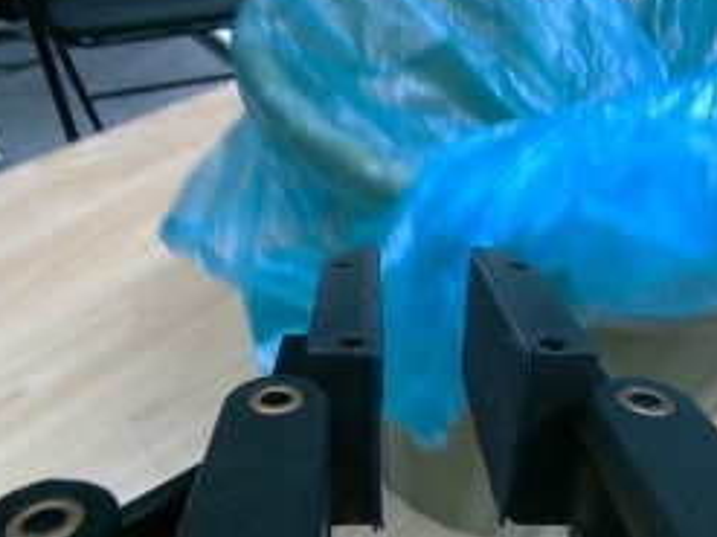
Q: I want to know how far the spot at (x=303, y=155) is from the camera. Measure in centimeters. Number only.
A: 16.2
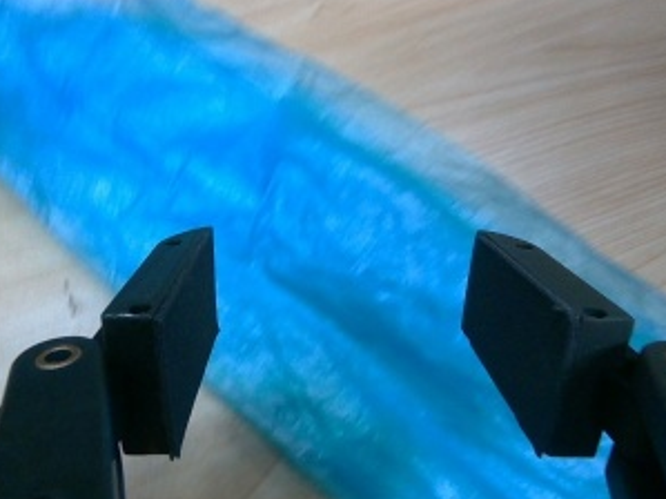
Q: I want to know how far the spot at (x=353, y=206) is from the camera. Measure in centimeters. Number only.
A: 17.0
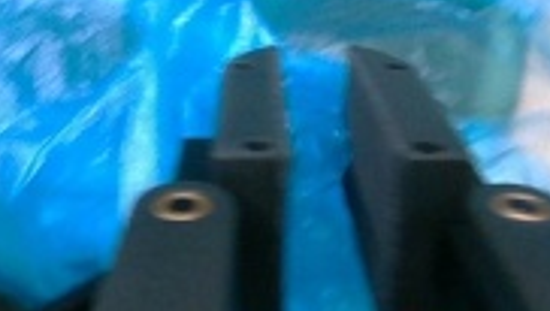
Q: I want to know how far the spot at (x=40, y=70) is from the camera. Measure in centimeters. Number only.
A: 12.6
